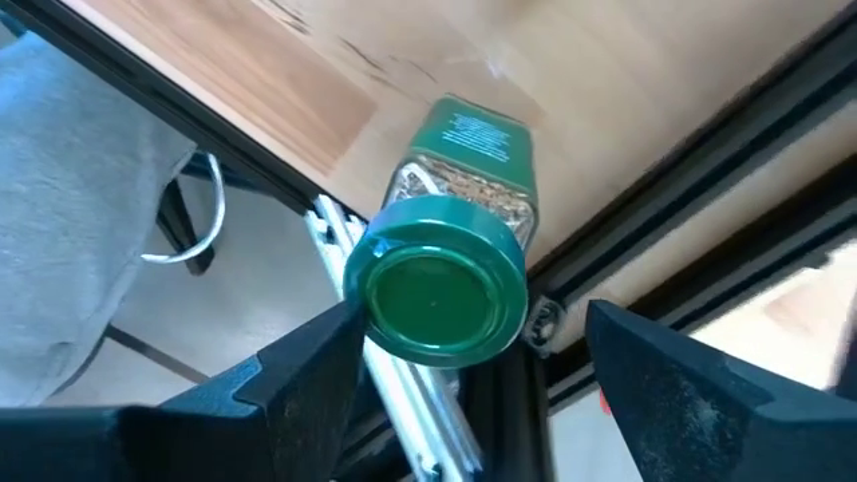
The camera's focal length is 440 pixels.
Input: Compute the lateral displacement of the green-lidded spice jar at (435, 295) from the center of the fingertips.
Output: Left: 1.1 cm.
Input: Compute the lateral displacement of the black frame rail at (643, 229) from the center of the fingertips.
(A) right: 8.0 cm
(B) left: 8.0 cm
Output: (A) right: 8.0 cm
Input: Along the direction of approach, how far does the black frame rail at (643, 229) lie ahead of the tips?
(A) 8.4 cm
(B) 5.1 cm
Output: (A) 8.4 cm
